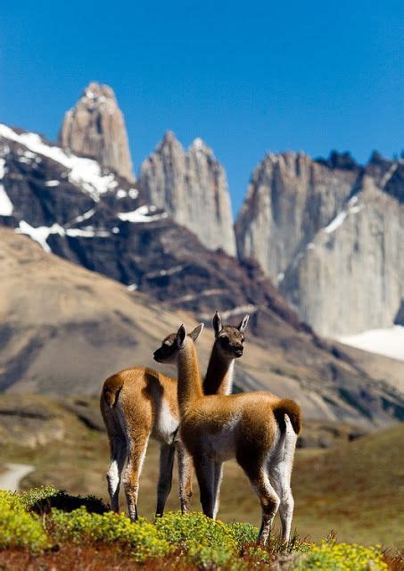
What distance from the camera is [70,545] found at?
16047 mm

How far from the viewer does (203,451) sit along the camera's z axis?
1984 cm

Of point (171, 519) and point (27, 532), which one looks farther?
point (171, 519)

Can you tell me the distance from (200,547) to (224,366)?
7.04 meters

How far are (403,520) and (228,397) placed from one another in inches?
2508

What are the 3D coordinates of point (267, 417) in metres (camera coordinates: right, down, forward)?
(1.60, 3.19, 19.33)

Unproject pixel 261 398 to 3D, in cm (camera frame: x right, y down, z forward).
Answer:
(149, 282, 1989)

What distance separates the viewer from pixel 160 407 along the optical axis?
71.0ft

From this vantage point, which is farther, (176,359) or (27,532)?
(176,359)

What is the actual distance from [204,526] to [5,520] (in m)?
4.82

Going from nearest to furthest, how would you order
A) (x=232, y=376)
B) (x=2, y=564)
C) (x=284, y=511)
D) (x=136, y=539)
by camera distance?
(x=2, y=564)
(x=136, y=539)
(x=284, y=511)
(x=232, y=376)

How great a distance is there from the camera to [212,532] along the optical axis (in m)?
18.1

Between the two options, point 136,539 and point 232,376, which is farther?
point 232,376

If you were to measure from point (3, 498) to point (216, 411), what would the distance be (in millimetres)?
5708

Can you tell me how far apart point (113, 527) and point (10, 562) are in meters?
3.21

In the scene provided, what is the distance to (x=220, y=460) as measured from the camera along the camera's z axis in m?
20.0

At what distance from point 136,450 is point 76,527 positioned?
394 centimetres

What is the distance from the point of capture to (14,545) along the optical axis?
15305mm

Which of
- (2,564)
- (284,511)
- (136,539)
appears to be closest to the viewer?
(2,564)

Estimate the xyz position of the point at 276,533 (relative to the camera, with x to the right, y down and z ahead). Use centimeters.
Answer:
(204, 682, 2197)

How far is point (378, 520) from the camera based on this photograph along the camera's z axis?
7975 centimetres

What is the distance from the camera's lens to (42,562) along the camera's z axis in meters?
14.5
